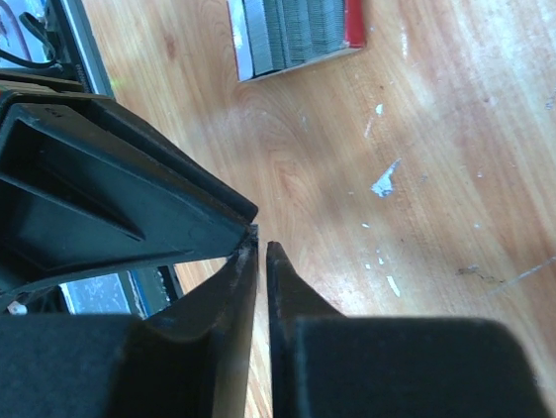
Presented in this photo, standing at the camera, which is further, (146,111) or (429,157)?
(146,111)

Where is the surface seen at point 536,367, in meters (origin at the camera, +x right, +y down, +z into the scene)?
(0.083, 0.051, 0.123)

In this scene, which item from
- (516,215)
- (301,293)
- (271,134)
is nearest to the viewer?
(301,293)

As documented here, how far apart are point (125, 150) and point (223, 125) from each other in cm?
10.2

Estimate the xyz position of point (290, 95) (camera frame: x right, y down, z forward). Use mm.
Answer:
(6, -52, 175)

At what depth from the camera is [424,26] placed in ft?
0.401

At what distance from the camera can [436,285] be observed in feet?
0.468

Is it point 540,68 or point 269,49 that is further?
point 269,49

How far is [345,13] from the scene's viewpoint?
0.448ft

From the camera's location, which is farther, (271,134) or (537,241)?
(271,134)

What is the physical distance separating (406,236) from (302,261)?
0.212 feet

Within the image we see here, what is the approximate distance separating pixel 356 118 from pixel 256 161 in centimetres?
7.0

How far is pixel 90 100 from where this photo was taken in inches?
5.82

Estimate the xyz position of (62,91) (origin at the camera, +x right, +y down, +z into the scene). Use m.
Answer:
(-0.087, -0.047, 0.153)

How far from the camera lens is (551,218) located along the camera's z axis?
0.109 m

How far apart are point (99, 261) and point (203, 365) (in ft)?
0.329

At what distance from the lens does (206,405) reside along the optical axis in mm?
63

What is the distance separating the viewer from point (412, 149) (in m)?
0.137

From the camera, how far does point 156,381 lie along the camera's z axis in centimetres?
4.3

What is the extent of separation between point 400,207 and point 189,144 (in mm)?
158

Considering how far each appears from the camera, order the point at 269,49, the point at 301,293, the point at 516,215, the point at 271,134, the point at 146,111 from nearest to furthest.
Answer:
the point at 301,293
the point at 516,215
the point at 269,49
the point at 271,134
the point at 146,111

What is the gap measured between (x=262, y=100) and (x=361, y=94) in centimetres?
6.0

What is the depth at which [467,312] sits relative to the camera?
13.6 cm
